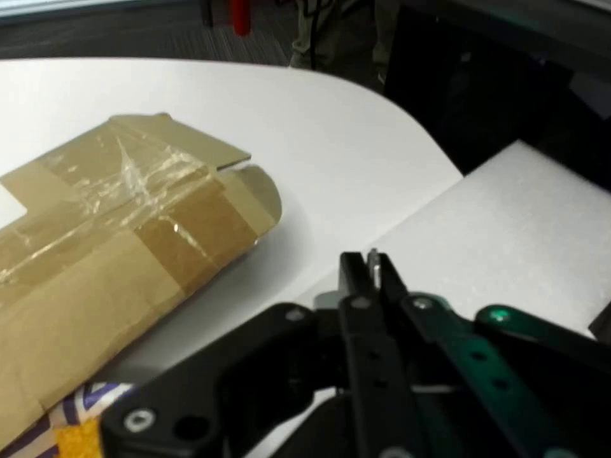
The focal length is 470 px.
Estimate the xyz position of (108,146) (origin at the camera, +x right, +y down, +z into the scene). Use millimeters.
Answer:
(-120, -50, 278)

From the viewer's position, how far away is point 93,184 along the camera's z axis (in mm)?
250

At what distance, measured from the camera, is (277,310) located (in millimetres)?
121

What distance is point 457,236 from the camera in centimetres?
30.5

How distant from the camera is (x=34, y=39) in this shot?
7.000 feet

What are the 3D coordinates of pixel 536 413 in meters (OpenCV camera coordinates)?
(0.039, 0.031, 0.081)

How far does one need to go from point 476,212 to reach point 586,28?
0.136 meters

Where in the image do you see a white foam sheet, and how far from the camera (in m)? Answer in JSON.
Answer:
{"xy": [522, 236], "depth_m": 0.305}

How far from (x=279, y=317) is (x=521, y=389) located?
0.181ft

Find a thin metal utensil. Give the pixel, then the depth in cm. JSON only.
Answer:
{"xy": [373, 266], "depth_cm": 15.3}

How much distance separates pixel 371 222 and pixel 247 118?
15.0 centimetres

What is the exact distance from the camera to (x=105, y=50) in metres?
2.075

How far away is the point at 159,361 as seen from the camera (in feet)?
0.822

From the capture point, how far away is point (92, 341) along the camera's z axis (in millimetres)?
193

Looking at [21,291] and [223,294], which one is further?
[223,294]

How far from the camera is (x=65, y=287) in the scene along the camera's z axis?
7.70 inches

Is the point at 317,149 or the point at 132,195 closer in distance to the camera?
the point at 132,195

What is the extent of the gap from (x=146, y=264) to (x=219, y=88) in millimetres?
258

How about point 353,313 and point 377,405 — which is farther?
point 353,313
